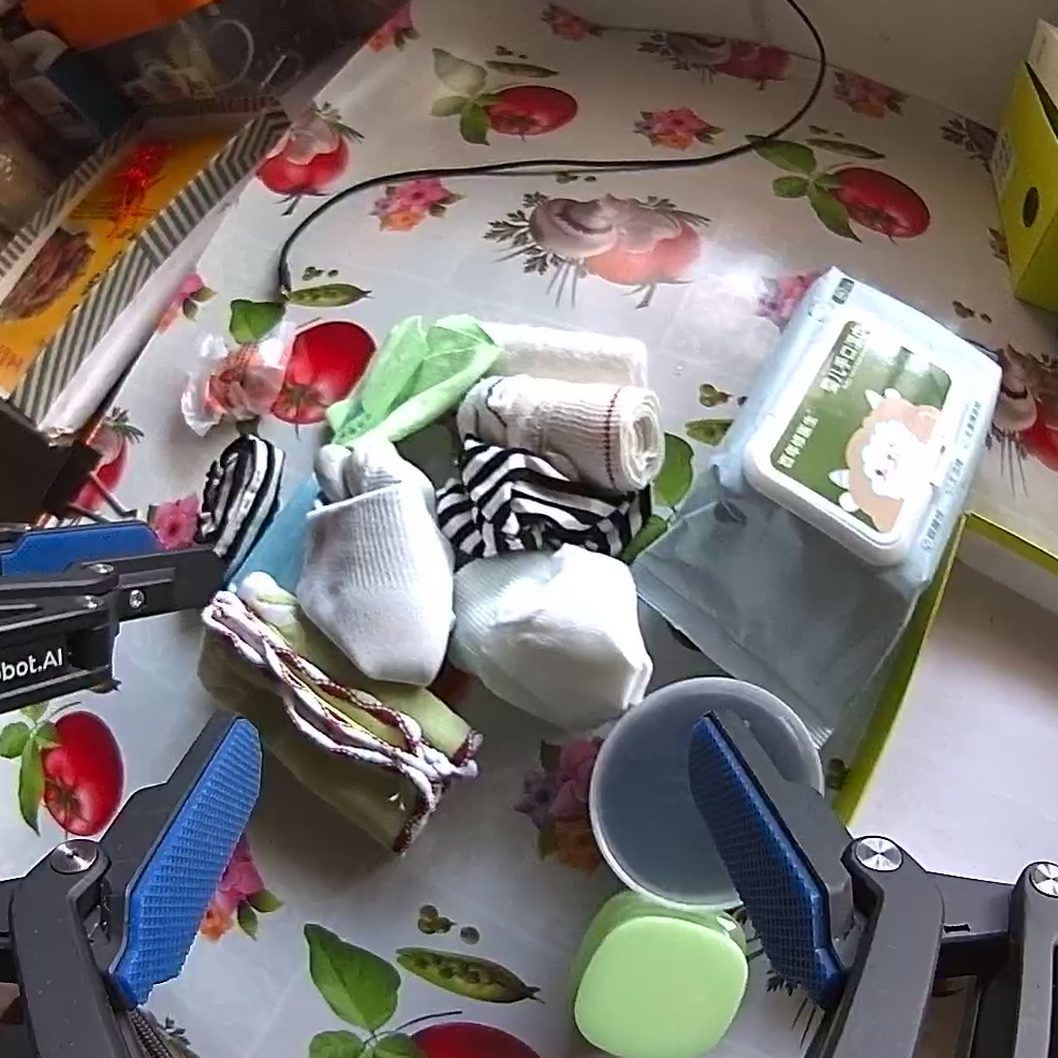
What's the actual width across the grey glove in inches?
2.2in
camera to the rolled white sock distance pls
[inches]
9.4in
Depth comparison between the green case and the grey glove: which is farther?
the grey glove
